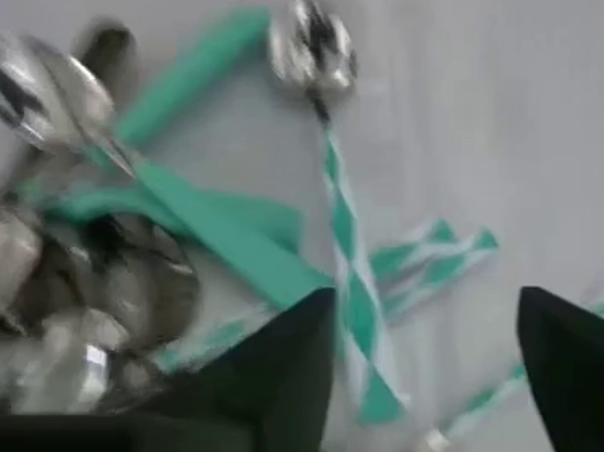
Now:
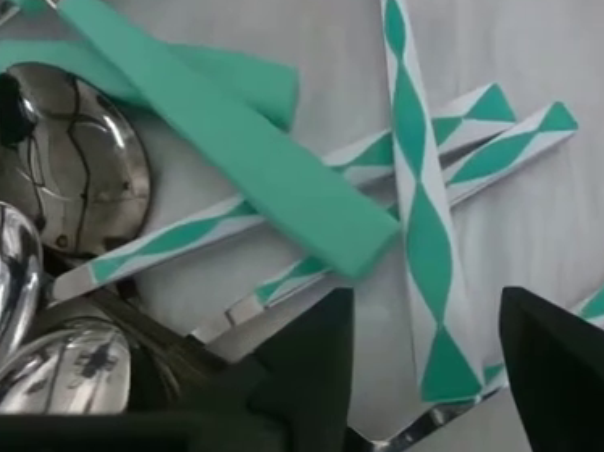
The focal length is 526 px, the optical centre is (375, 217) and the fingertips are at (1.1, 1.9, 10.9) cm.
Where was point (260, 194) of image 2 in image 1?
[281, 297]
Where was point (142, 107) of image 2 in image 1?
[190, 236]
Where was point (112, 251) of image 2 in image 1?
[169, 343]
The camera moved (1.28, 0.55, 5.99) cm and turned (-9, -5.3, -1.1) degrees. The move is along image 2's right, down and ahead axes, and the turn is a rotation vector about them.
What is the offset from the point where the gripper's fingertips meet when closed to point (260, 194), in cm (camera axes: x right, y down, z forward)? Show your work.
Match in image 1: (281, 297)
Lens distortion: small
With the camera's turn undone = (281, 297) rotated by (9, 5.3, 1.1) degrees = (331, 212)
Disparity in x = 331 - 260 = 71 px
Pixels from centre = 331 - 375 = -44 px
Depth = (focal length * move right - pixels from centre * move ahead) / disparity = (526 * 1.28 - (-44) * 5.99) / 71 = (673.28 - (-263.56)) / 71 = 936.84 / 71 = 13.2 cm
Right of the camera = (x - centre x) * depth / focal length = (260 - 375) * 13.2 / 526 = -2.9 cm
Down from the camera = (y - centre y) * depth / focal length = (194 - 217) * 13.2 / 526 = -0.6 cm
Offset = (right, down, depth) - fingertips = (-2.9, -0.6, 13.2) - (1.1, 1.9, 10.9) = (-4.0, -2.5, 2.3) cm
Between the fingers? no
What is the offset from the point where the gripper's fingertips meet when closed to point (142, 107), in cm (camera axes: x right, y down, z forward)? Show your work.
Match in image 1: (190, 236)
Lens distortion: small
With the camera's turn undone = (190, 236) rotated by (9, 5.3, 1.1) degrees = (243, 151)
Disparity in x = 243 - 142 = 101 px
Pixels from centre = 243 - 375 = -132 px
Depth = (focal length * move right - pixels from centre * move ahead) / disparity = (526 * 1.28 - (-132) * 5.99) / 101 = (673.28 - (-790.68)) / 101 = 1463.96 / 101 = 14.5 cm
Right of the camera = (x - centre x) * depth / focal length = (142 - 375) * 14.5 / 526 = -6.4 cm
Down from the camera = (y - centre y) * depth / focal length = (107 - 217) * 14.5 / 526 = -3.0 cm
Offset = (right, down, depth) - fingertips = (-6.4, -3.0, 14.5) - (1.1, 1.9, 10.9) = (-7.5, -4.9, 3.6) cm
Between the fingers? no
